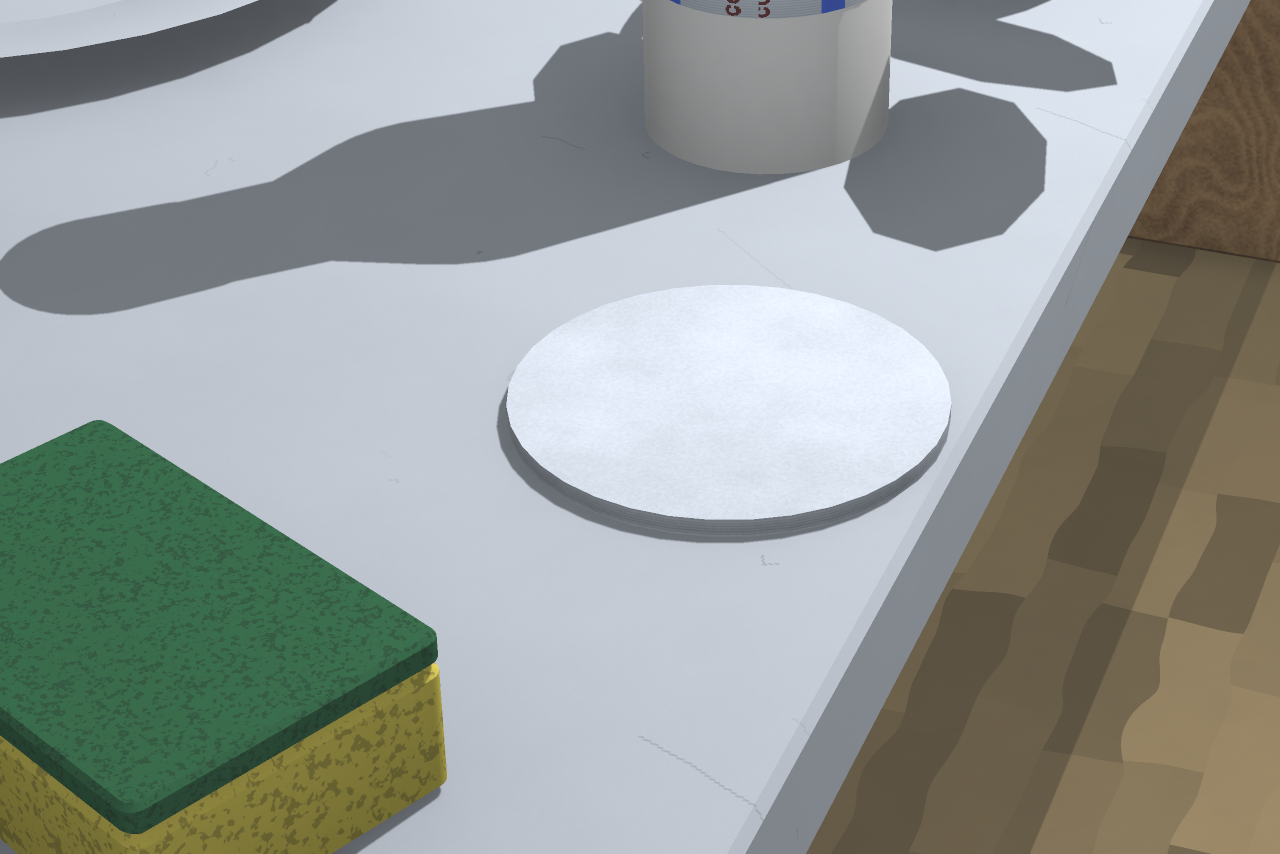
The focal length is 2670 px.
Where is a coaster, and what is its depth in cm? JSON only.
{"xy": [728, 410], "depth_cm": 53.8}
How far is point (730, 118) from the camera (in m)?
0.627
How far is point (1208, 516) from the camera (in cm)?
173.9
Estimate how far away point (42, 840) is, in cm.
42.2
